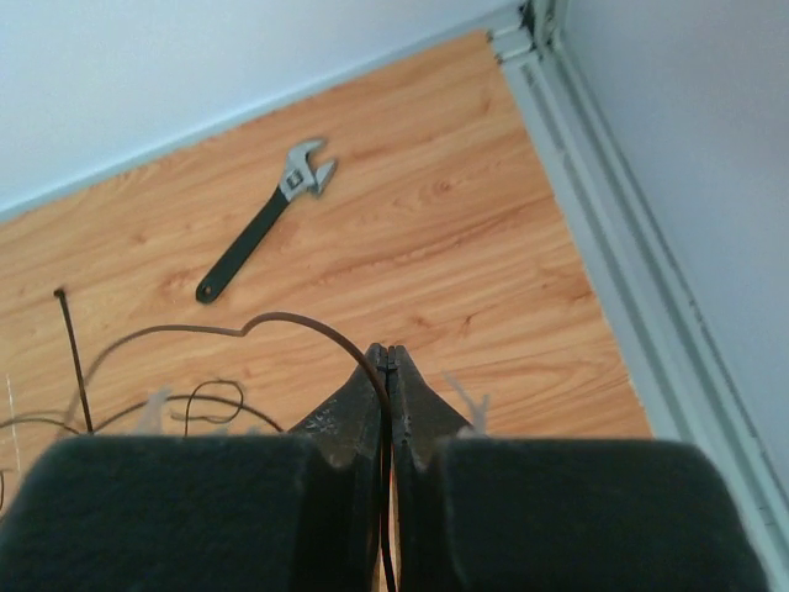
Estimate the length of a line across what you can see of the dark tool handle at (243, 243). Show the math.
Actual span ≈ 12.9 cm
Edge pixels: (199, 301), (282, 194)
Span in pixels = √((282 - 199)² + (301 - 194)²) = 135 px
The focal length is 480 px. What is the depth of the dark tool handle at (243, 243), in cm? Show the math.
Distance = focal length × actual span / span in pixels = 480 × 12.9 / 135 = 45.9 cm
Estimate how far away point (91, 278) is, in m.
0.497
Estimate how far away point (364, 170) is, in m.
0.454
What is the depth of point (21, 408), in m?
0.474
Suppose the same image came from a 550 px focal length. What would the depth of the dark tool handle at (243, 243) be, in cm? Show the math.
Distance = focal length × actual span / span in pixels = 550 × 12.9 / 135 = 52.6 cm
